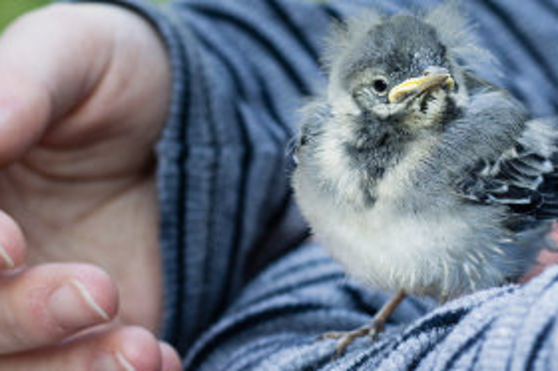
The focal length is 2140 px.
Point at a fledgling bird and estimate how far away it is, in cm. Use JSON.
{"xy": [423, 166], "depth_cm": 50.2}
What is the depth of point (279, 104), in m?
0.559
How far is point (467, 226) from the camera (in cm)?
49.5
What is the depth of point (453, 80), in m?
0.516
